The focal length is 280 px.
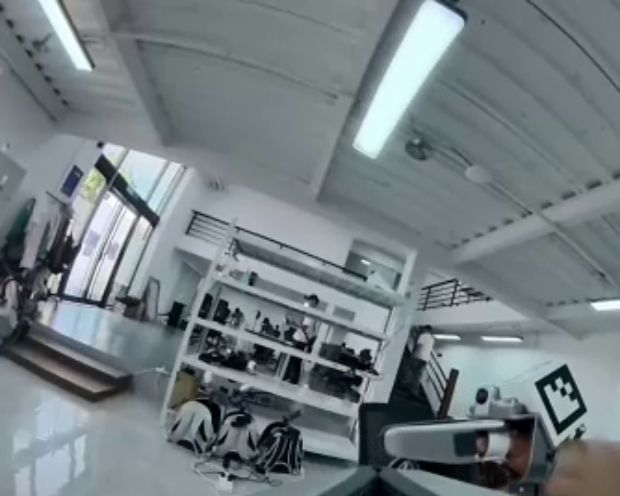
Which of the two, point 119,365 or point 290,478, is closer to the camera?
point 290,478

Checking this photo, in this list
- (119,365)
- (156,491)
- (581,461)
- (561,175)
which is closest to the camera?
(581,461)

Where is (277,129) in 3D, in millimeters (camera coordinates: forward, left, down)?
(2700, 319, -1110)

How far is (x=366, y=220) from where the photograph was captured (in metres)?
3.357

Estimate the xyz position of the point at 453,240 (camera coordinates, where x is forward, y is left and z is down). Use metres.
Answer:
(3.197, -1.739, -0.157)

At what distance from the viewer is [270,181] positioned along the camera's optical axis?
3.373 metres

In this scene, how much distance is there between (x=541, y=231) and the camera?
2.006 meters

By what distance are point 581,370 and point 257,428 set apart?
5.090 meters

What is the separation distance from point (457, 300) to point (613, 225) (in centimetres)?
443.9

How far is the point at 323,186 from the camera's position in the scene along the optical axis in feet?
11.019

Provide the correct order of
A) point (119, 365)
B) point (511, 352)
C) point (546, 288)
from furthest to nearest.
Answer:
point (511, 352) → point (546, 288) → point (119, 365)

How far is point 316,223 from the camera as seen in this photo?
841.5 cm

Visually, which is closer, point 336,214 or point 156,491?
point 156,491

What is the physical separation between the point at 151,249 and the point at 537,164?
7.876 m

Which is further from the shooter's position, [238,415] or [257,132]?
[257,132]

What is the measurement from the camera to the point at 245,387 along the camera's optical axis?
2.936 m

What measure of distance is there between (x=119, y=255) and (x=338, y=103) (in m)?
6.332

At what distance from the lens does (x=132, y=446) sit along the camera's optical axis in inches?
61.98

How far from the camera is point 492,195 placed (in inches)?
88.17

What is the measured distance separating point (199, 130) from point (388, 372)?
3390 millimetres

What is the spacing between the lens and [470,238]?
297.3 centimetres

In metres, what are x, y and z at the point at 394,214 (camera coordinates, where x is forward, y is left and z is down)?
(3.275, -0.976, -0.420)

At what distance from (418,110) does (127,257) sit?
7.063 metres
